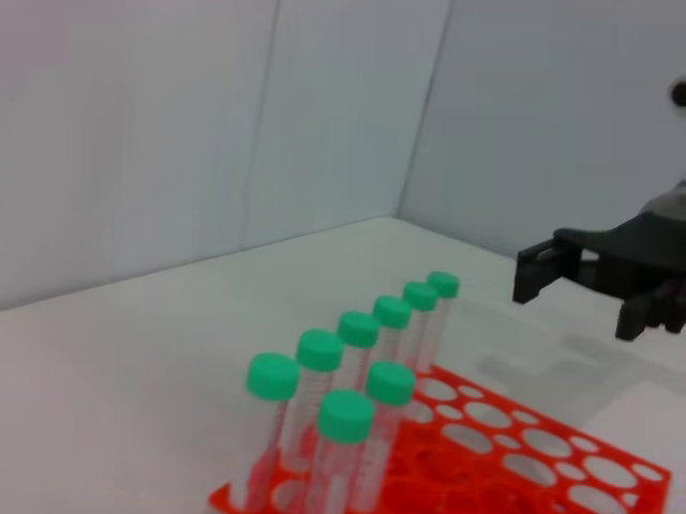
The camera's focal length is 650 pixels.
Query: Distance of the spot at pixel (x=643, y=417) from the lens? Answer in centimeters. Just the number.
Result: 55.9
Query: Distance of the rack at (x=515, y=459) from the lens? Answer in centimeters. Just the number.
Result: 37.1
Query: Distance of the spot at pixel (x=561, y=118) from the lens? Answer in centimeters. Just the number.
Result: 86.3
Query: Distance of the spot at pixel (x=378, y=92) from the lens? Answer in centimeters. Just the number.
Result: 82.3
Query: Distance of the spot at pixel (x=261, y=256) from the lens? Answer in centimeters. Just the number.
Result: 71.7
